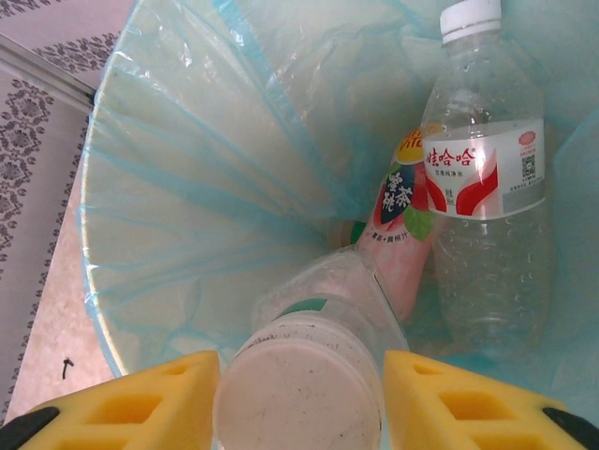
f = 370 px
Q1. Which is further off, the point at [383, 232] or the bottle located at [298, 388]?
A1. The point at [383, 232].

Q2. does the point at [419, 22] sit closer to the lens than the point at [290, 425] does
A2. No.

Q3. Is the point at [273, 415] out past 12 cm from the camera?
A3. No.

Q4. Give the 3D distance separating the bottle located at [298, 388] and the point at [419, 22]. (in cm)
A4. 24.4 cm.

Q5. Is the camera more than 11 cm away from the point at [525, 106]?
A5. Yes.

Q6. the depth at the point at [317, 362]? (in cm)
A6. 7.6 cm.

